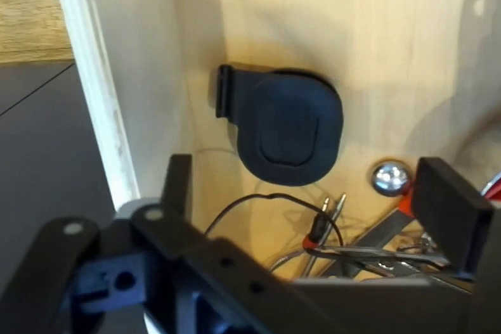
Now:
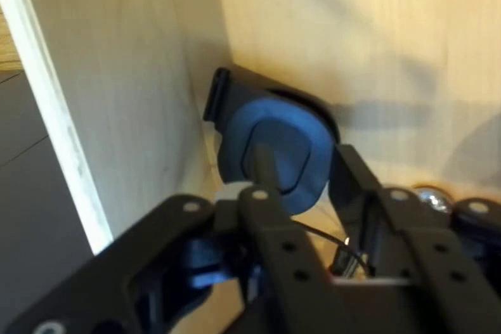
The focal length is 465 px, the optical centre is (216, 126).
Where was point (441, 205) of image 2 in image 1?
[403, 175]
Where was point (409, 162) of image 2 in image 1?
[377, 139]
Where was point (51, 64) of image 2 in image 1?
[102, 52]
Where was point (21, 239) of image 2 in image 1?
out of view
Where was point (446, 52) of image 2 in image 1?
[412, 47]
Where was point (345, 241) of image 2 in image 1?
[319, 211]
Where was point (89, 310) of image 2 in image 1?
on the gripper
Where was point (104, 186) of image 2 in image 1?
[137, 165]
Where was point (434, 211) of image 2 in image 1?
on the gripper
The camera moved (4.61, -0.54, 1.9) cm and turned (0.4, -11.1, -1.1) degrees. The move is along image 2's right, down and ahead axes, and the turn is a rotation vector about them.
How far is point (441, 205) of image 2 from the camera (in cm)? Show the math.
Match in image 1: (403, 175)
Lens distortion: small
Corrected for the turn = (403, 175) rotated by (-0.4, 11.1, 1.1) degrees = (517, 189)
Disparity in x = 517 - 441 = 76 px
Pixels from centre = 517 - 216 = 301 px
Depth = (focal length * move right - pixels from centre * move ahead) / disparity = (465 * 4.61 - 301 * 1.9) / 76 = (2143.65 - 571.9) / 76 = 1571.75 / 76 = 20.7 cm
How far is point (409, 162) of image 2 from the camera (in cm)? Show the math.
Match in image 1: (377, 139)
Lens distortion: small
Corrected for the turn = (377, 139) rotated by (-0.4, 11.1, 1.1) degrees = (486, 148)
Disparity in x = 486 - 409 = 77 px
Pixels from centre = 486 - 216 = 270 px
Depth = (focal length * move right - pixels from centre * move ahead) / disparity = (465 * 4.61 - 270 * 1.9) / 77 = (2143.65 - 513) / 77 = 1630.65 / 77 = 21.2 cm
